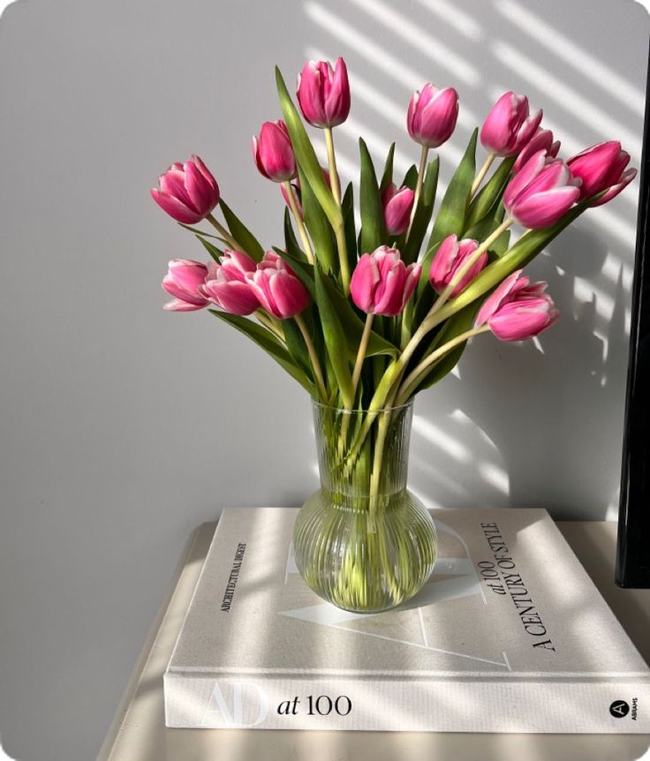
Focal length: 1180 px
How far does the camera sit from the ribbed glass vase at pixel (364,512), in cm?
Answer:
98.6 cm
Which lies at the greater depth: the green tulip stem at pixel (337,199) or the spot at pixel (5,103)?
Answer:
The spot at pixel (5,103)
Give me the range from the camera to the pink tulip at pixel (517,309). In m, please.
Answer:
0.893 m
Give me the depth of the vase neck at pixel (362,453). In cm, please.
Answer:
97.7 cm
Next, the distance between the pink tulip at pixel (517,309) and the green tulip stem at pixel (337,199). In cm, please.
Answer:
17.9 cm
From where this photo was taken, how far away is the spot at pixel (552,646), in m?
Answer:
0.953 m
